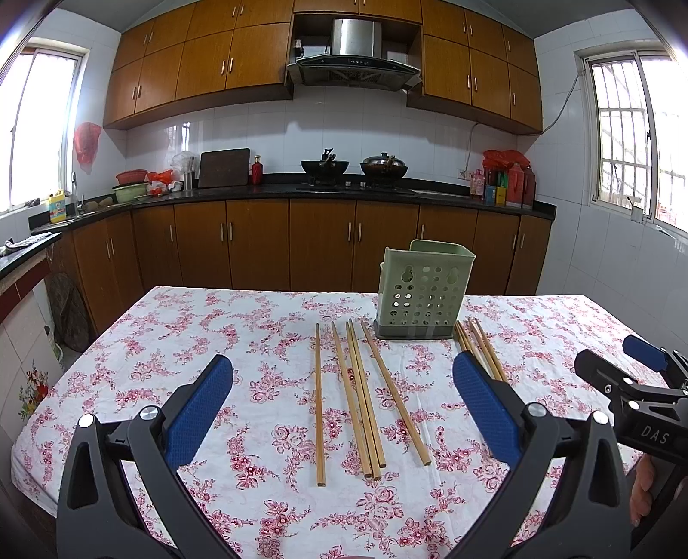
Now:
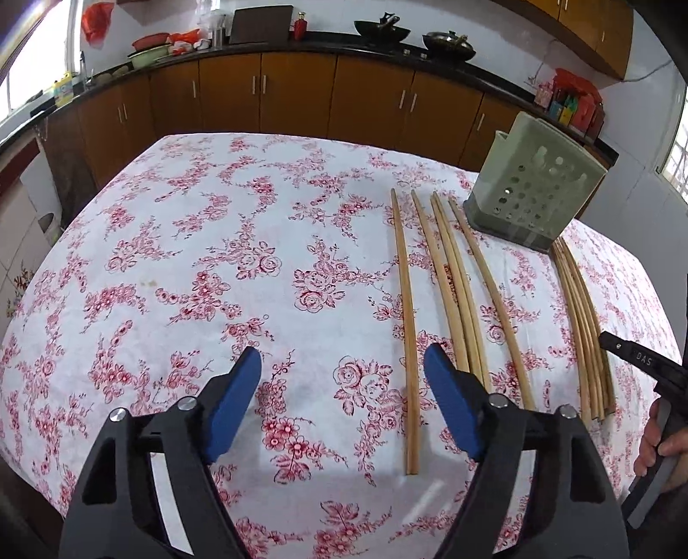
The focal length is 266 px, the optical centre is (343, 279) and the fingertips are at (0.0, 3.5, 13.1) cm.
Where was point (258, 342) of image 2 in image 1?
[229, 419]
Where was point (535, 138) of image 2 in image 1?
[399, 262]
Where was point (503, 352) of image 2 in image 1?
[394, 414]
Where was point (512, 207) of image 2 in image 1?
[403, 315]
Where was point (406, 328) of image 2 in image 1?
[317, 408]
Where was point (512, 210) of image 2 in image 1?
[404, 317]
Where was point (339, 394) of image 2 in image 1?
[275, 443]
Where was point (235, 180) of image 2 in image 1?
[211, 327]
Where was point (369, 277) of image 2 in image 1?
[295, 382]
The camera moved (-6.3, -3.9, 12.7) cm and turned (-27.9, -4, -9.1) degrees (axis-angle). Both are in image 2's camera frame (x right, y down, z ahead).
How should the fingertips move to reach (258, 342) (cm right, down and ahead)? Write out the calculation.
Same point in image 1: (229, 419)
Lens distortion: too large to triangulate
Depth ≈ 15.7 cm
Right of the camera ≈ -5.3 cm
Down from the camera ≈ 4.0 cm
From the fingertips = (right, down, depth) - fingertips = (-5.3, 4.0, 15.7) - (0.0, 3.5, 13.1) = (-5.3, 0.5, 2.6) cm
Between the fingers? no
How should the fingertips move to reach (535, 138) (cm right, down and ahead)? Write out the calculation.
Same point in image 1: (399, 262)
Lens distortion: too large to triangulate
Depth ≈ 17.0 cm
Right of the camera ≈ 17.7 cm
Down from the camera ≈ -13.0 cm
From the fingertips = (right, down, depth) - fingertips = (17.7, -13.0, 17.0) - (0.0, 3.5, 13.1) = (17.7, -16.5, 3.9) cm
Between the fingers? no
